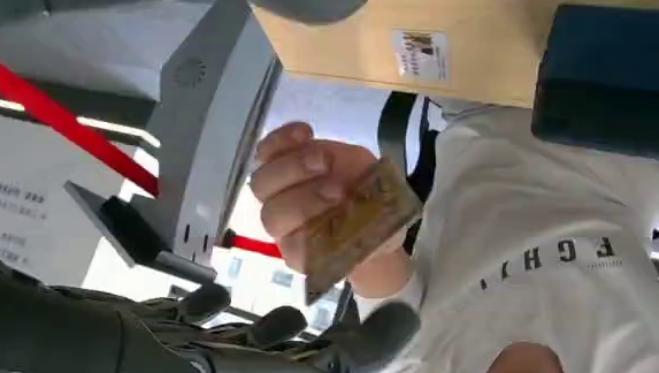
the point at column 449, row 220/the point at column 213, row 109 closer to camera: The point at column 449, row 220.
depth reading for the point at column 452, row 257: 81.2 cm.
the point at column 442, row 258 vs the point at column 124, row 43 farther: The point at column 124, row 43.
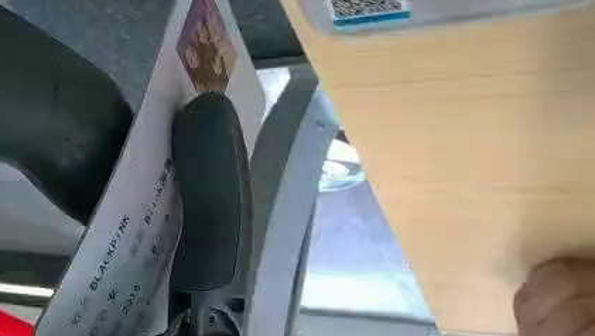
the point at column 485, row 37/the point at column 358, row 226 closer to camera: The point at column 485, row 37.
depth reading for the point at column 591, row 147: 29.1 cm.
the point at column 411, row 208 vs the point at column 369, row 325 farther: The point at column 369, row 325.
